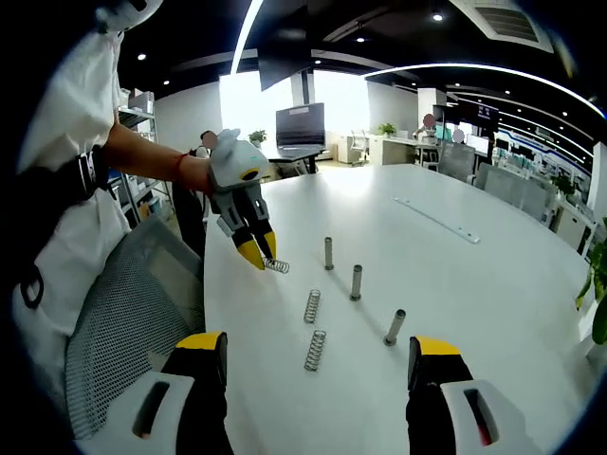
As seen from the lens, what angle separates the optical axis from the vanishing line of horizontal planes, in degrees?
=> 29
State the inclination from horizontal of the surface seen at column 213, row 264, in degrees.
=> 0
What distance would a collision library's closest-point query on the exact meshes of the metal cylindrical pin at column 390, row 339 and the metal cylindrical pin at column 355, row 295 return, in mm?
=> 76
